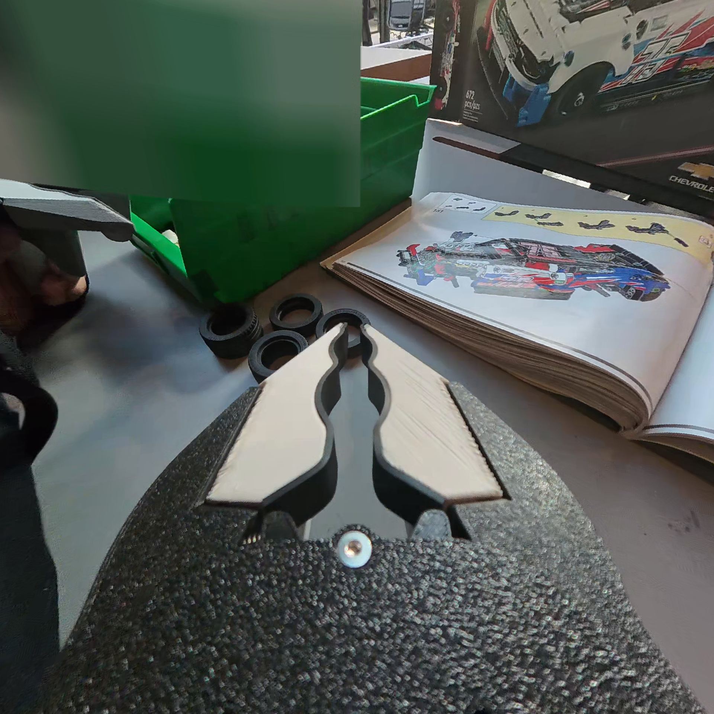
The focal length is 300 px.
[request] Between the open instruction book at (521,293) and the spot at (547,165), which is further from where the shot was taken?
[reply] spot at (547,165)
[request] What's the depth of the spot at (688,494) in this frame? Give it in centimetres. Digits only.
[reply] 15.4
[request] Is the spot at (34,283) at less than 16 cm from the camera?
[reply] nope
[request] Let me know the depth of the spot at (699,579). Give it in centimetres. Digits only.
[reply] 13.4
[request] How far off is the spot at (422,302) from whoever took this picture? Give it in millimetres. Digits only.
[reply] 221
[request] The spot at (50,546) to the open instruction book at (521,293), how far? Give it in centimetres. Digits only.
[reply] 32.0
